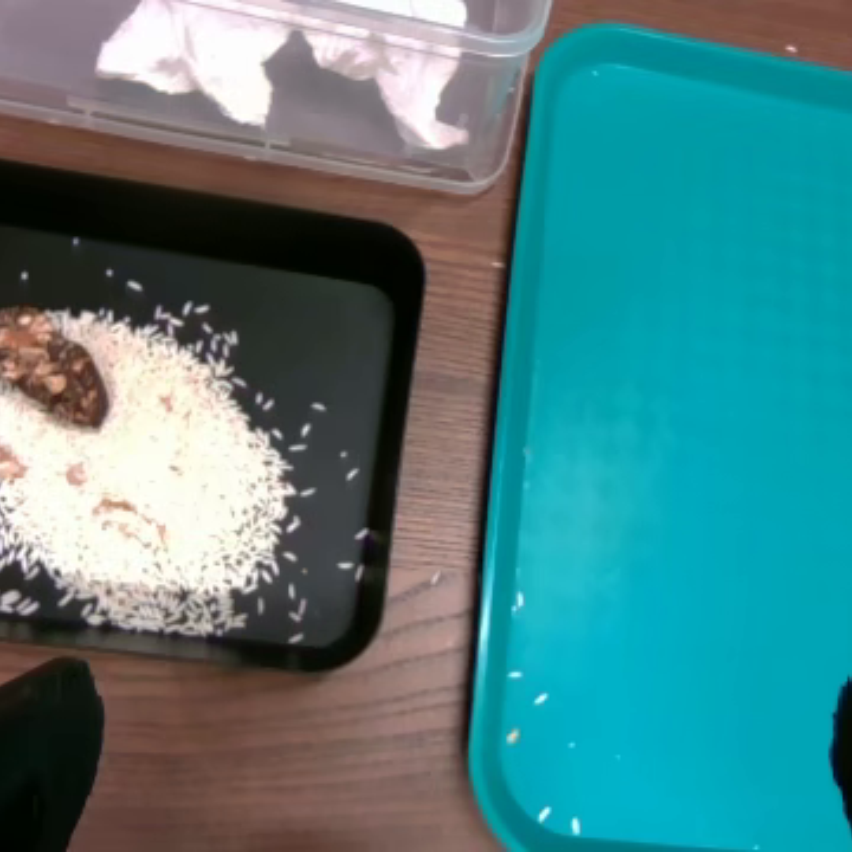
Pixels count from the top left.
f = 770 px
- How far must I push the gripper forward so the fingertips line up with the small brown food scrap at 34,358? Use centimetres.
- 21.3 cm.
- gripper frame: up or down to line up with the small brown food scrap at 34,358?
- Down.
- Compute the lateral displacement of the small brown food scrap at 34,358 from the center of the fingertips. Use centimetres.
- Left: 17.3 cm.
